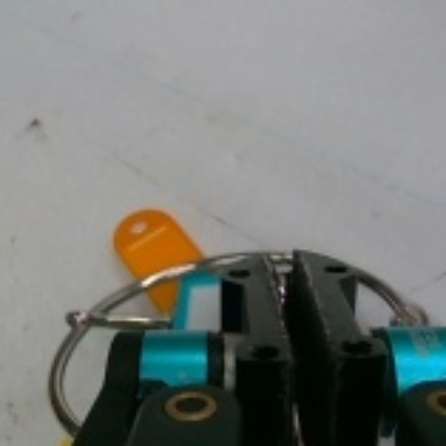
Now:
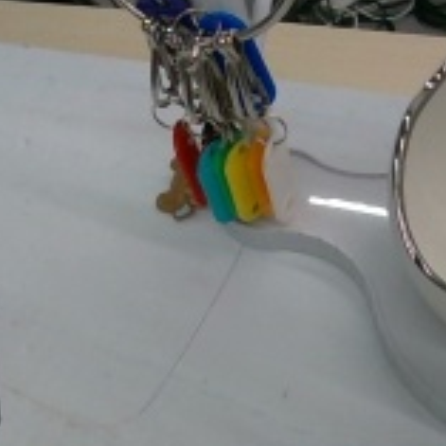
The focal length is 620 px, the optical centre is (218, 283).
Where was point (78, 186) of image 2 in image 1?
out of view
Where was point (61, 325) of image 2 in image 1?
[291, 129]
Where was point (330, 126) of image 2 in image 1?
out of view
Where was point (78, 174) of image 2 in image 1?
out of view
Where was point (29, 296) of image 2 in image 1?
[237, 83]
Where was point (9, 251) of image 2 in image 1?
[201, 16]
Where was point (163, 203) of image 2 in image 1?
out of view
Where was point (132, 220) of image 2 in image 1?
out of view
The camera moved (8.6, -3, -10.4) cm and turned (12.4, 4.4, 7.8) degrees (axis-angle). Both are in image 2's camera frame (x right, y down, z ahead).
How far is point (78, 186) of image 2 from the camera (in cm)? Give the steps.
In image 1: out of view, so can't triangulate
Estimated depth ≈ 38.2 cm
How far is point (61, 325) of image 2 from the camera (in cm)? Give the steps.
In image 1: (291, 129)
Lens distortion: small
Corrected for the turn = (291, 129) rotated by (-12.4, -4.4, -7.8) degrees = (230, 261)
Shift in x = 230 - 61 = 169 px
Pixels from centre = 230 - 218 = 12 px
Depth = (focal length * move right - pixels from centre * move ahead) / shift = (620 * 8.6 - 12 * (-10.4)) / 169 = (5332 - (-124.8)) / 169 = 5456.8 / 169 = 32.3 cm
